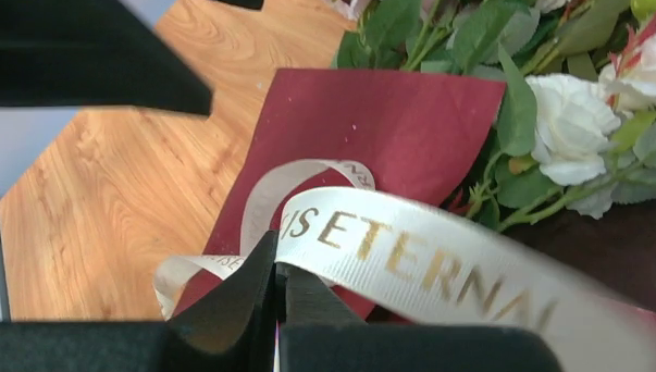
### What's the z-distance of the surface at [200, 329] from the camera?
~2.9 in

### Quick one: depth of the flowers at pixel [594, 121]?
~8.2 in

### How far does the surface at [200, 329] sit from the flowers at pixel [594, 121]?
~7.8 in

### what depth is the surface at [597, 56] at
~10.2 in

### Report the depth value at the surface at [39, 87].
~5.6 in

